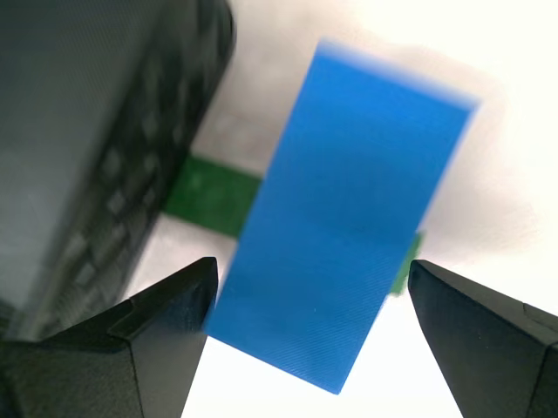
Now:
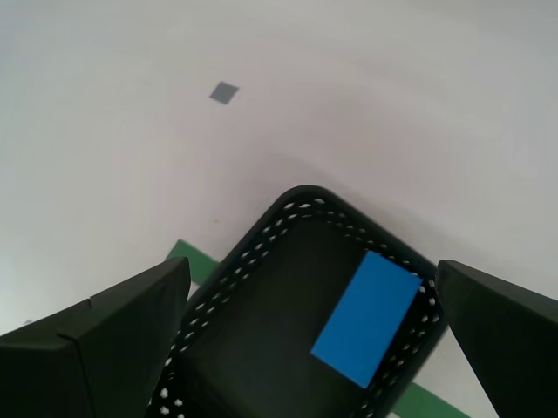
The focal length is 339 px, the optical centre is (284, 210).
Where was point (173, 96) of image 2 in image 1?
out of view
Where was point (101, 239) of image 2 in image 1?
out of view
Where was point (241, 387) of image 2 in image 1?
out of view
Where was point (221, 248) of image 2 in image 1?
out of view
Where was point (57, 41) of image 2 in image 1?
out of view
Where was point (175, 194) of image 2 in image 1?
out of view
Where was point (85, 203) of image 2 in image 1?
out of view
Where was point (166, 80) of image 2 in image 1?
out of view
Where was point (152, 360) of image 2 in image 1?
on the gripper
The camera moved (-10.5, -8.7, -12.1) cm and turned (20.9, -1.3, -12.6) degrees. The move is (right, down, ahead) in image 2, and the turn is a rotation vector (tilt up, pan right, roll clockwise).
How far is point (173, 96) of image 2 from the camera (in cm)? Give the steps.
Same point in image 1: out of view, so can't triangulate
Depth ≈ 35.6 cm
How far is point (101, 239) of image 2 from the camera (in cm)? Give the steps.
Same point in image 1: out of view, so can't triangulate
Depth ≈ 30.6 cm
